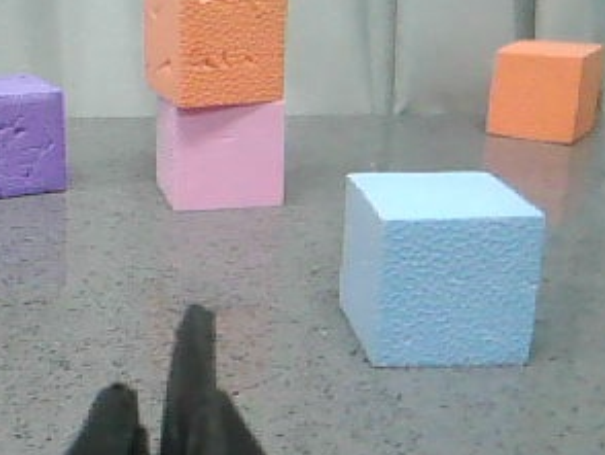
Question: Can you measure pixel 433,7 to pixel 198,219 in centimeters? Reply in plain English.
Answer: Roughly 32.9 centimetres in a straight line.

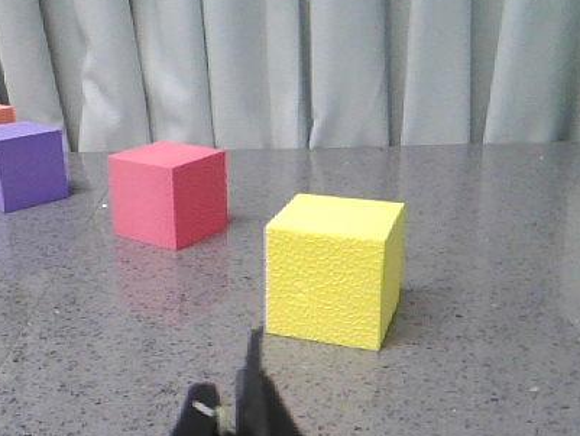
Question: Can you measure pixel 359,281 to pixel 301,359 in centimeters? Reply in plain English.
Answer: Roughly 4.7 centimetres in a straight line.

